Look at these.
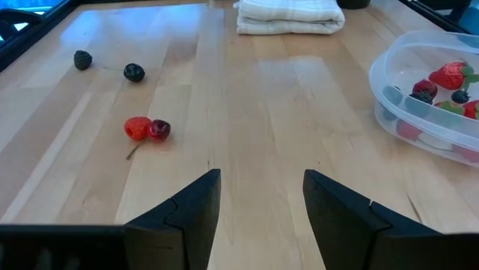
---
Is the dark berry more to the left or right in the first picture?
right
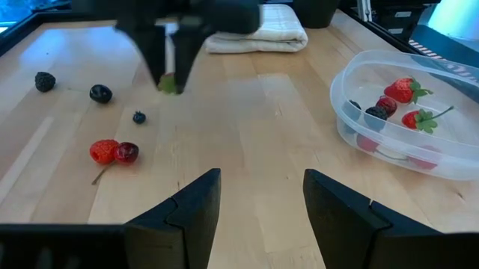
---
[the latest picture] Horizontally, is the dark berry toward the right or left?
left
